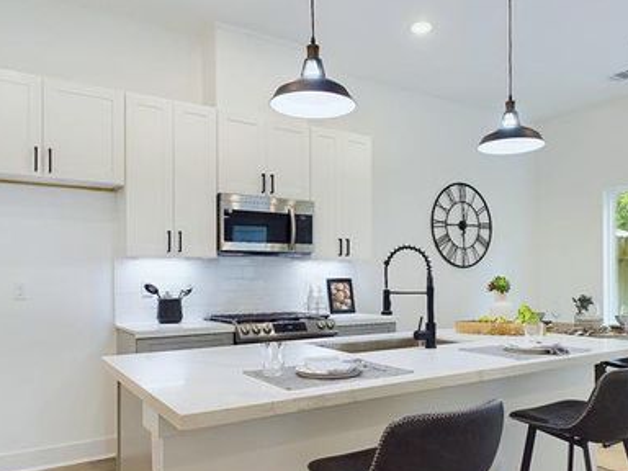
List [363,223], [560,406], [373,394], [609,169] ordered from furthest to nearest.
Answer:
1. [609,169]
2. [363,223]
3. [560,406]
4. [373,394]

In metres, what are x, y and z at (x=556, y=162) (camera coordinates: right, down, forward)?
(2.86, -0.83, 6.09)

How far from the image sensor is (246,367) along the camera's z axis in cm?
192

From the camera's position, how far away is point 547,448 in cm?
243

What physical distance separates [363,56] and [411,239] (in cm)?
178

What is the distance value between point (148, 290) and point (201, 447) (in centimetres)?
241

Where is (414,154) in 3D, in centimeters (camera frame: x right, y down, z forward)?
(105, -80, 540)

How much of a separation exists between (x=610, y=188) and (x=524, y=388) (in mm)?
4062

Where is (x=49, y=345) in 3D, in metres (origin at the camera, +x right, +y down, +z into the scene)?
(-1.75, 0.76, 3.62)

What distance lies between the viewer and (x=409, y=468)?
50.8 inches

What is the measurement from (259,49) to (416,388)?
3364 millimetres

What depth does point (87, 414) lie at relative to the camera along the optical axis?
3.67 metres

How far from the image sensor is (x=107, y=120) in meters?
3.61

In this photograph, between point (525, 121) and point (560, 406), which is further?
point (525, 121)

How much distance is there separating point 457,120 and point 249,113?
104 inches

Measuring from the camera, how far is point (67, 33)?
392 centimetres

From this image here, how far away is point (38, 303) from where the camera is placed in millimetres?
3613

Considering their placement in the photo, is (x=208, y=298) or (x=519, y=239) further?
(x=519, y=239)

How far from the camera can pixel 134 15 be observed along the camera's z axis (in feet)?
13.4

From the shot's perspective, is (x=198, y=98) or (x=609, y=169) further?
(x=609, y=169)

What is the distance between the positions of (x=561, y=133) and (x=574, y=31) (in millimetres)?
2208

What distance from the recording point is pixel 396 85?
17.5 feet

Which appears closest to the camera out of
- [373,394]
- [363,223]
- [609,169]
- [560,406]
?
[373,394]
